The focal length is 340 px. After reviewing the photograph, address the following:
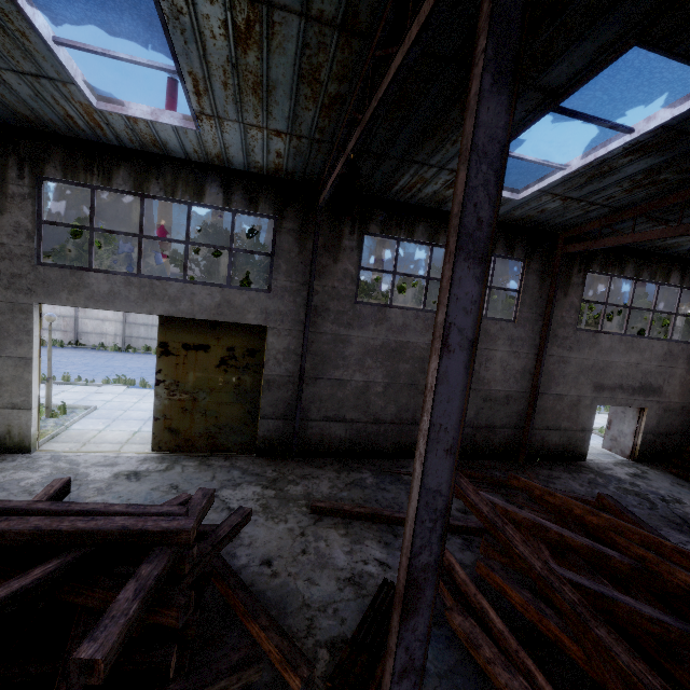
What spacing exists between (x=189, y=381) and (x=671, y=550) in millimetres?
10677

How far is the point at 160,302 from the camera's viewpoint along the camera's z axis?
904cm

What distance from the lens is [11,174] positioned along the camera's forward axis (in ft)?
26.2

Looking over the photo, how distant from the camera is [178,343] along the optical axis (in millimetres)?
9477

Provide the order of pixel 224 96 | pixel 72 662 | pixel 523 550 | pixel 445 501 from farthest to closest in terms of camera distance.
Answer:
pixel 224 96
pixel 523 550
pixel 72 662
pixel 445 501

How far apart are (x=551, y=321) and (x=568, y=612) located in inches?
363

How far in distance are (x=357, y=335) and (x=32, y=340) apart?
27.2ft

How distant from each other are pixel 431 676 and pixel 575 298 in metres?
11.6

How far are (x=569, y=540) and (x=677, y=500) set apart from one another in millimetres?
7997

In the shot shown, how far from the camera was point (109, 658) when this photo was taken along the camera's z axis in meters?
2.82

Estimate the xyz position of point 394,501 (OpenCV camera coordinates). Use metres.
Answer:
(1.23, 3.93, 8.65)

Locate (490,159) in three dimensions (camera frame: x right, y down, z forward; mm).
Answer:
(846, -1085, 2014)

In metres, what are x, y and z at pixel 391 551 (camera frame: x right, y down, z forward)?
(0.93, 4.10, 6.85)

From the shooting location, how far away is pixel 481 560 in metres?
5.98

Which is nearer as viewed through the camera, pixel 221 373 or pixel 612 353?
pixel 221 373

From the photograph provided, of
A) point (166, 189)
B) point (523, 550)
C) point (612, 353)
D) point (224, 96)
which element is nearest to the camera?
point (523, 550)

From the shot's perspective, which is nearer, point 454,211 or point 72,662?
point 454,211

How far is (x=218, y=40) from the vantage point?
5.07 metres

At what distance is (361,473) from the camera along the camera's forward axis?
32.5 feet

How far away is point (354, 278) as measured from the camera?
396 inches

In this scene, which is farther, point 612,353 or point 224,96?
point 612,353

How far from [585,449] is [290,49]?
14934 millimetres

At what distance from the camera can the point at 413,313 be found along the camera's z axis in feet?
34.8
